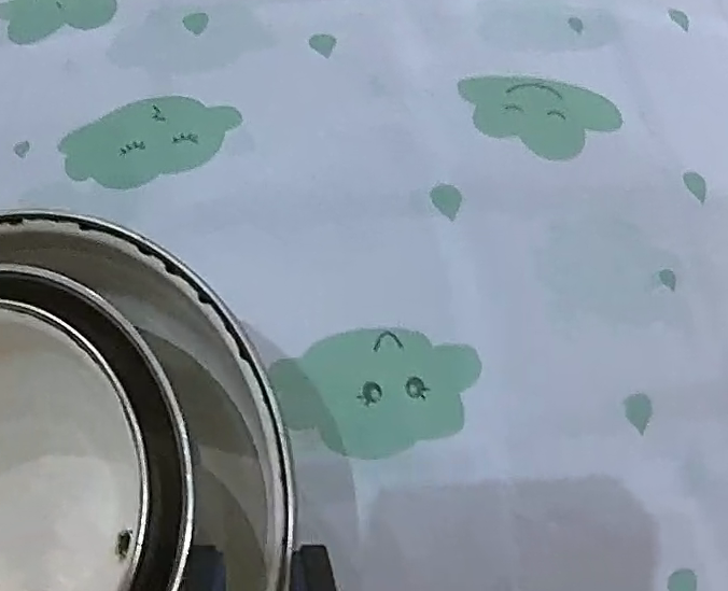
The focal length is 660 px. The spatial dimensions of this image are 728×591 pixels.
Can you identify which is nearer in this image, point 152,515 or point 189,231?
point 152,515

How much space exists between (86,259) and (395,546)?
0.13 m

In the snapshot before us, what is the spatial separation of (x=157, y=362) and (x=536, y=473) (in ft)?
0.42

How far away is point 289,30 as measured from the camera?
27.5cm

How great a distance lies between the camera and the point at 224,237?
23.6 centimetres

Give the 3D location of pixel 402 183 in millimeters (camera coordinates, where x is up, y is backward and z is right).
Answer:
(42, -247, 15)

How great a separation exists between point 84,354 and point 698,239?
23.1cm

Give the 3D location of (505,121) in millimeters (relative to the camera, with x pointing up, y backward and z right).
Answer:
(72, -261, 59)

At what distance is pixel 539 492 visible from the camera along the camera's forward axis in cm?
20.7

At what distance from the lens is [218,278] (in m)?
0.23

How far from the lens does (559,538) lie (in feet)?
0.66

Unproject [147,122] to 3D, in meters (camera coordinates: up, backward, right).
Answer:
(0.073, -0.255, -0.086)

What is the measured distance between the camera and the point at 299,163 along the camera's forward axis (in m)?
0.25

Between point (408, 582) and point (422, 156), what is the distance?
0.15 metres

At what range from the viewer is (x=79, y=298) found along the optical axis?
0.532 feet

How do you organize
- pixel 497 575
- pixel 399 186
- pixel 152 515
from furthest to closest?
pixel 399 186 → pixel 497 575 → pixel 152 515

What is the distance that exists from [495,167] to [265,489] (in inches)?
6.19

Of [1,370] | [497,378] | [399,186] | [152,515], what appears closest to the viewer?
[152,515]

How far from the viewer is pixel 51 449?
176 mm

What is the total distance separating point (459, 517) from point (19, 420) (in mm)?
141

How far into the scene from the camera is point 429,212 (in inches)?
9.58

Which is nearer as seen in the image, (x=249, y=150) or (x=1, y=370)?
(x=1, y=370)

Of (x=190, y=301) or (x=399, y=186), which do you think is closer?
(x=190, y=301)
